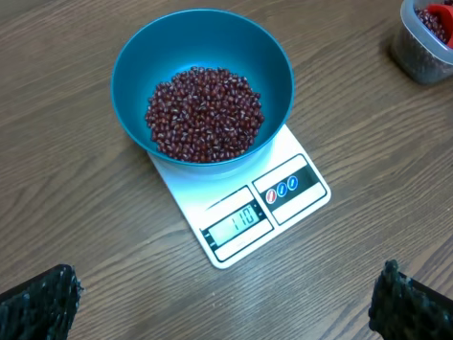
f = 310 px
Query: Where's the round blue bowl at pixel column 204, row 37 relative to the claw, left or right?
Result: left
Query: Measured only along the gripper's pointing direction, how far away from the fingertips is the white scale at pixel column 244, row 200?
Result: roughly 21.6 cm
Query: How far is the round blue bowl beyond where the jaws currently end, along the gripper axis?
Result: roughly 29.4 cm
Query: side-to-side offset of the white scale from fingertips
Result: 1.5 cm right
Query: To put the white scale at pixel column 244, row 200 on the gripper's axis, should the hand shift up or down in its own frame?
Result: down
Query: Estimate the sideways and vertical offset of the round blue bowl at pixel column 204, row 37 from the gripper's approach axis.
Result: 2.8 cm left, 5.6 cm up
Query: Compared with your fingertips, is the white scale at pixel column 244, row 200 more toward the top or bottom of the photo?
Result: top
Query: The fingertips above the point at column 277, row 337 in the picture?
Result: yes
